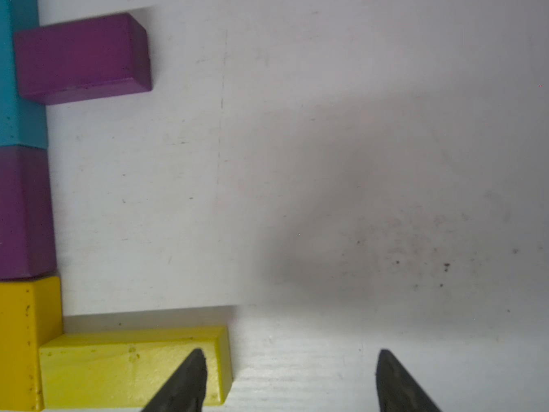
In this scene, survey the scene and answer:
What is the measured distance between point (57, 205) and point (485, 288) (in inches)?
8.39

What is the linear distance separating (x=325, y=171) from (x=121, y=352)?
0.124 meters

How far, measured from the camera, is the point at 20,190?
0.136 metres

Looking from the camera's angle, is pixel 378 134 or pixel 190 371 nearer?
pixel 190 371

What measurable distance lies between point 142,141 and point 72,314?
9.3cm

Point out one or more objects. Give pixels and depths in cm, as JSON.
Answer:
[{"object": "lime-yellow block", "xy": [129, 368], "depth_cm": 13.0}]

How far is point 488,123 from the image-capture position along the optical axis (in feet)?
0.387

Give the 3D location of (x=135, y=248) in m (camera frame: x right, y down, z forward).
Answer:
(-0.070, 0.020, 0.142)

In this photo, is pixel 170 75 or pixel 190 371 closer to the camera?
pixel 190 371

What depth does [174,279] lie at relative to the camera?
0.139 metres

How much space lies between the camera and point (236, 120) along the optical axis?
13.3cm

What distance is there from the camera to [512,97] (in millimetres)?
117

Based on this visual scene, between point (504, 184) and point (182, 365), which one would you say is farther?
point (504, 184)

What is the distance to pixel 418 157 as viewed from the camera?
0.122 meters

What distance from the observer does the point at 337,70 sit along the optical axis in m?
0.127

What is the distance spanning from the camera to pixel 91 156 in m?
0.145

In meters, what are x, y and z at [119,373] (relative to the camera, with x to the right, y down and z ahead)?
(-0.073, 0.074, 0.131)

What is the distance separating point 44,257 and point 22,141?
0.054 metres
